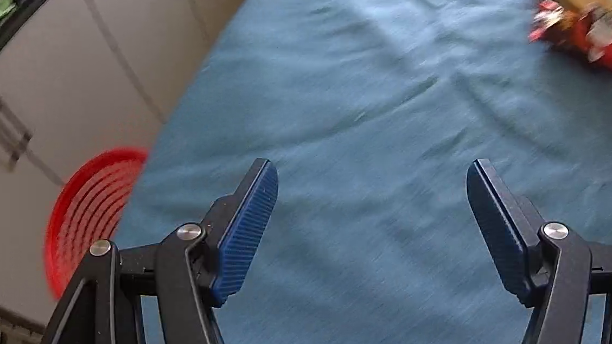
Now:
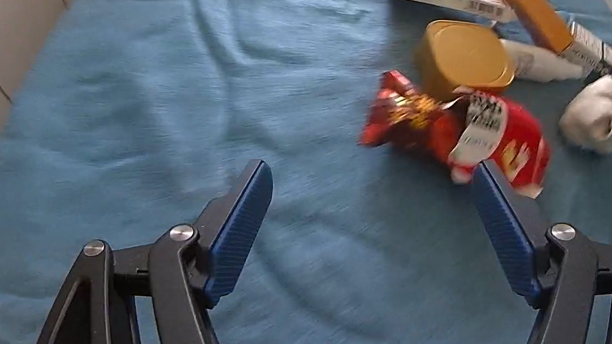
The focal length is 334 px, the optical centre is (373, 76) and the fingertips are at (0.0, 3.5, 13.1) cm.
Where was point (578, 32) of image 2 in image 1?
out of view
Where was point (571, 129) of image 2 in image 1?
out of view
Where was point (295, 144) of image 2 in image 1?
[487, 44]
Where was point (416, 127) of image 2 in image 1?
[564, 27]
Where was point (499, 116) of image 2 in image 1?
out of view
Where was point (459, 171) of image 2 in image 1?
[594, 51]
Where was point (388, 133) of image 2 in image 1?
[546, 33]
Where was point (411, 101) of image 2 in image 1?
[559, 13]
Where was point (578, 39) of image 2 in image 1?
out of view
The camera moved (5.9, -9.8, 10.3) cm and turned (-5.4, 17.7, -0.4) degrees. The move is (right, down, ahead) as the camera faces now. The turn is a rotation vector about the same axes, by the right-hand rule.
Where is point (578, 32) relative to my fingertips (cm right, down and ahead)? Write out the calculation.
In image 1: out of view, so can't triangulate
Depth by eye ~ 28.2 cm
Right of the camera ~ 20.2 cm
Down from the camera ~ -4.3 cm
Offset = (right, down, depth) - fingertips = (20.2, -4.3, 28.2) - (0.0, 3.5, 13.1) = (20.2, -7.8, 15.1) cm
Between the fingers? no
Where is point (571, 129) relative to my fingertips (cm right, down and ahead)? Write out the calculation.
In image 1: out of view, so can't triangulate
Depth by eye ~ 23.2 cm
Right of the camera ~ 15.9 cm
Down from the camera ~ 4.3 cm
Offset = (right, down, depth) - fingertips = (15.9, 4.3, 23.2) - (0.0, 3.5, 13.1) = (15.9, 0.8, 10.1) cm
Between the fingers? no
